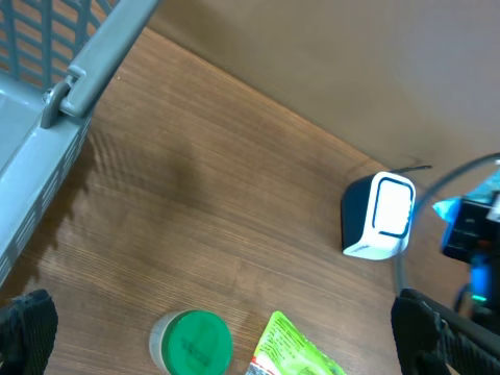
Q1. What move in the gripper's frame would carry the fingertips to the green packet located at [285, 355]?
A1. Right: 7.4 cm, down: 29.4 cm and forward: 21.0 cm

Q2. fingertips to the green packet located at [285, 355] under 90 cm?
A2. Yes

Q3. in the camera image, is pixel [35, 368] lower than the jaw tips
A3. Yes

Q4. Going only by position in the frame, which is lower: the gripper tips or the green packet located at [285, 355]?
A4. The green packet located at [285, 355]

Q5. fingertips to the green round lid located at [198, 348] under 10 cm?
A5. No

